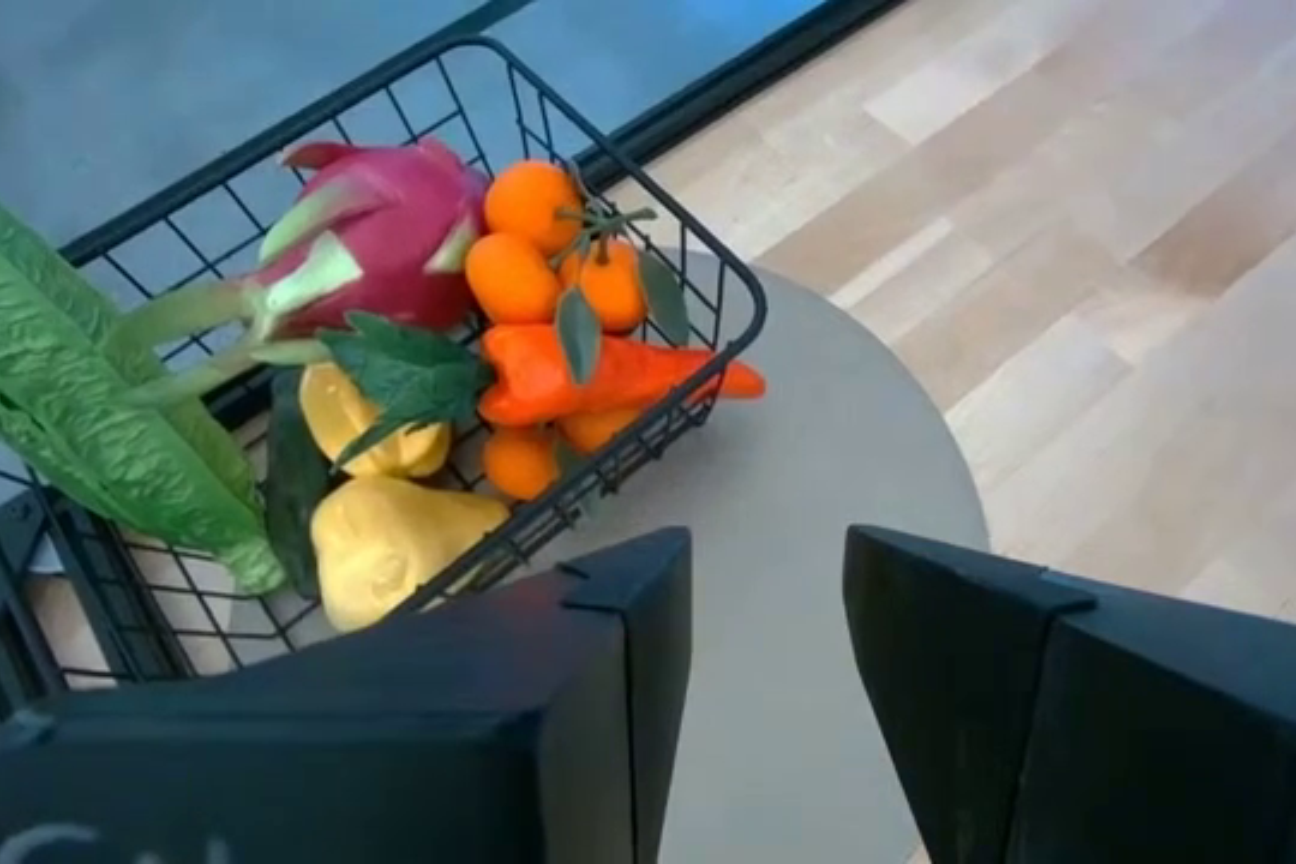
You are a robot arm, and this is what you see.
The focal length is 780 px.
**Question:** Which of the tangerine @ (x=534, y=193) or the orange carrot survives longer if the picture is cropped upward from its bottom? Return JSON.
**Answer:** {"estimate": "the tangerine"}

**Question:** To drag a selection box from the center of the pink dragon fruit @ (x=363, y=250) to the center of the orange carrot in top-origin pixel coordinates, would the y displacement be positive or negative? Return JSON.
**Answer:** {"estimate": "positive"}

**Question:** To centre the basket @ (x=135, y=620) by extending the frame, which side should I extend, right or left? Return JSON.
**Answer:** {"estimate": "left"}

